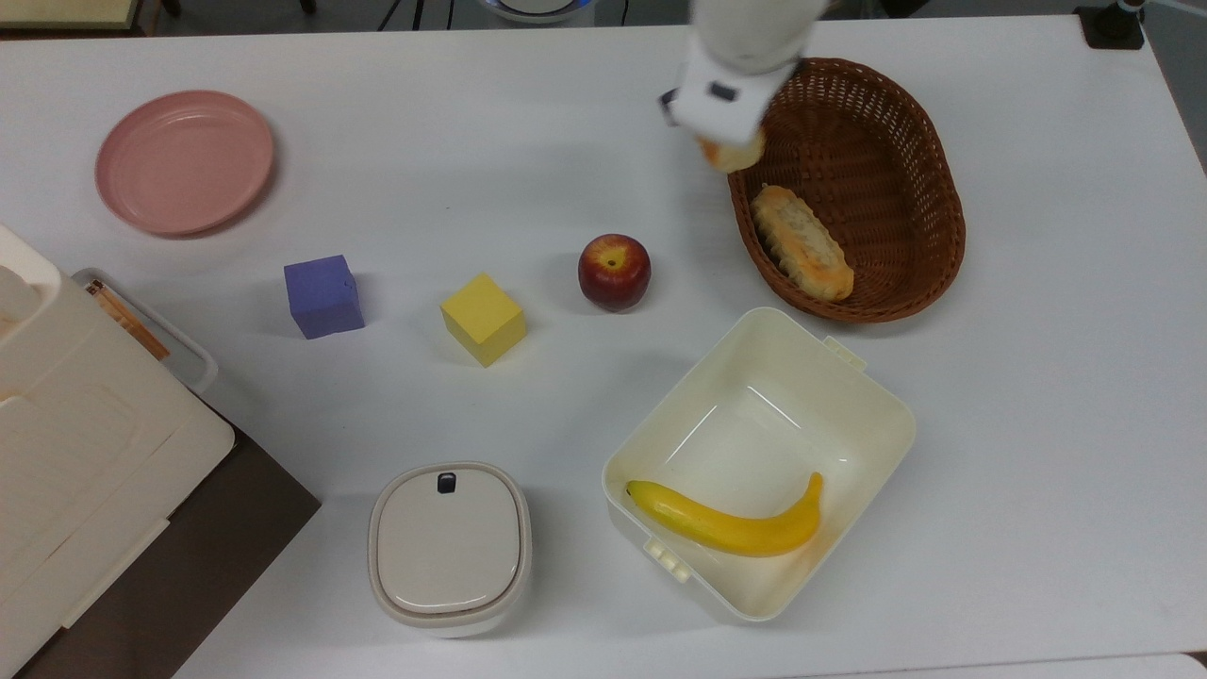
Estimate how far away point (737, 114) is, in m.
0.61
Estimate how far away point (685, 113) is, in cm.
61.3
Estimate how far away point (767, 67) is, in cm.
58.6
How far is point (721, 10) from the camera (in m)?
0.53
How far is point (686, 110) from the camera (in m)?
0.61
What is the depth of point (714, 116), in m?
0.61
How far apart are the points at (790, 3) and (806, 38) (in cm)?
8.9
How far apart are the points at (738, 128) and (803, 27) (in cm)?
9.3
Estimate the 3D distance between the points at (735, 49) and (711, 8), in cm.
4.2
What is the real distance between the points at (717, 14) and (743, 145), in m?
0.11
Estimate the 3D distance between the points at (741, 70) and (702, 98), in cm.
3.4
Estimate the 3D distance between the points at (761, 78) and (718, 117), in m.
0.04
